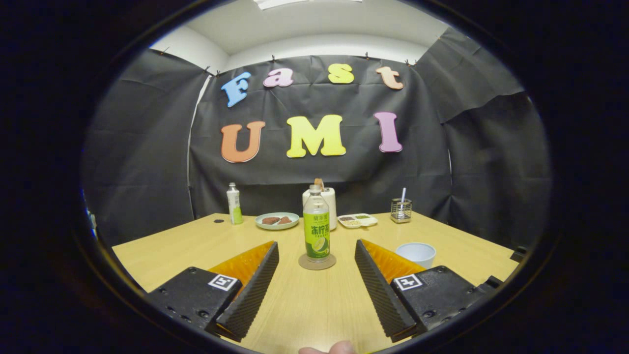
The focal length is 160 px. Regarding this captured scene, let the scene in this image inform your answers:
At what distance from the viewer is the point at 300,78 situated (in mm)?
892

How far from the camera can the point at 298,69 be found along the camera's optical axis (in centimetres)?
89.9

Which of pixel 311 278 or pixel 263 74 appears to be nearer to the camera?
pixel 311 278

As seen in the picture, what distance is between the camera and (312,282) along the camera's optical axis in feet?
0.807

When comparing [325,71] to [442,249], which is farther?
[325,71]

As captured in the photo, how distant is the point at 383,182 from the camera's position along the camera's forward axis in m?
0.875

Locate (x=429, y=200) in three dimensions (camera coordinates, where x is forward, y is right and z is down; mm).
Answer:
(825, 704, 148)

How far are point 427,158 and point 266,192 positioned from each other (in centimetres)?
103.5

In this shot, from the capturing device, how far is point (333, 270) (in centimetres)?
29.2

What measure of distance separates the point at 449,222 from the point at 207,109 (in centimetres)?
198.7

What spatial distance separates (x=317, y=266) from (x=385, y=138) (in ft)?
2.884

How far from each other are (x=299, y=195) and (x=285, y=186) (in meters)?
0.099

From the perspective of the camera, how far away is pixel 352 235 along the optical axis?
1.641ft

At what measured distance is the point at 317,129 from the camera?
88.3 cm

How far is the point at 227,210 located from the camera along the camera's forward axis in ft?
2.839

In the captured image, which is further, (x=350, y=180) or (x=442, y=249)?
(x=350, y=180)

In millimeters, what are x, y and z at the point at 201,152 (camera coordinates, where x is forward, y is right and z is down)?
(821, -778, -210)

